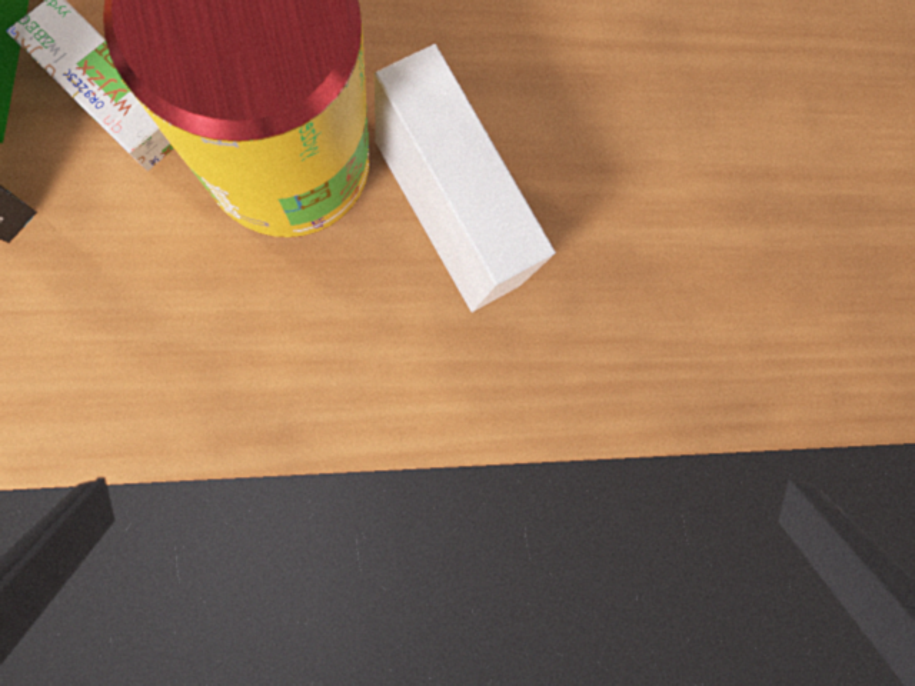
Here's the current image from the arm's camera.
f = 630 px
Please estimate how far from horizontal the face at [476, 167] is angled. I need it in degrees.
approximately 0°
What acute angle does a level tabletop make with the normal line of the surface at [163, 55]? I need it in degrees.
approximately 90°
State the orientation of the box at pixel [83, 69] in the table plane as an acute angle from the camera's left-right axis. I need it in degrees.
approximately 44°
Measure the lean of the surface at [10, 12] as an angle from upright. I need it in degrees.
approximately 0°
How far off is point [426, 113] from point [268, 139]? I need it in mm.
approximately 72 millimeters
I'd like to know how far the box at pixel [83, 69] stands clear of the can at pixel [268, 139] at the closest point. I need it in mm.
approximately 7 millimeters
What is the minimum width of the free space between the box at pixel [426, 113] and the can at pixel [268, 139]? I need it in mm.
approximately 4 millimeters
